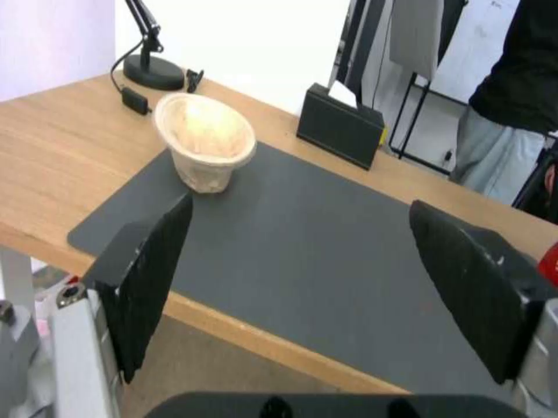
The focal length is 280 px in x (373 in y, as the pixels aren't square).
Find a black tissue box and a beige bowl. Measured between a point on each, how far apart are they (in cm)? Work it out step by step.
Black tissue box: pixel (349, 132), depth ≈ 66.2 cm
Beige bowl: pixel (210, 138), depth ≈ 48.4 cm
Difference in the image plane ≈ 28.8 cm
Depth difference = 66.2 - 48.4 = 17.8 cm
Total distance = √(difference in the image plane² + depth difference²) = √(28.8² + 17.8²) = 33.9 cm
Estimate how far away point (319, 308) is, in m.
0.334
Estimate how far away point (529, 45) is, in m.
1.119
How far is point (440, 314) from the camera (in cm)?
38.4
